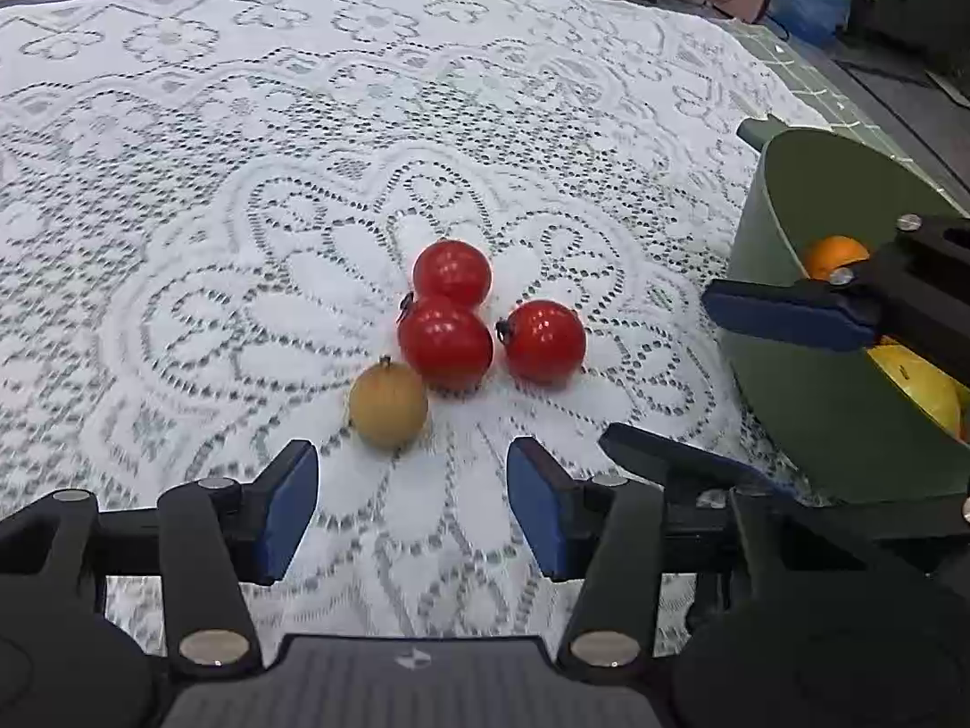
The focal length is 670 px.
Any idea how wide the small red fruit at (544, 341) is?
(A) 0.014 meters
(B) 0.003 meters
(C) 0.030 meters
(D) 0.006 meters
C
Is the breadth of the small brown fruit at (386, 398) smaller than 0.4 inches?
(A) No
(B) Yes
A
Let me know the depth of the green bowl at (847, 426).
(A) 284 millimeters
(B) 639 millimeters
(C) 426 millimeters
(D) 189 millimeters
D
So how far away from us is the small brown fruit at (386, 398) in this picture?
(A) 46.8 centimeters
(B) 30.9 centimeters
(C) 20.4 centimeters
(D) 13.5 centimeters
C
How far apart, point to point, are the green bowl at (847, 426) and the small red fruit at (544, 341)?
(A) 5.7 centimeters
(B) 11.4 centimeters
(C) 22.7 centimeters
B
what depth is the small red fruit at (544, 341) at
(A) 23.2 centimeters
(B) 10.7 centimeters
A
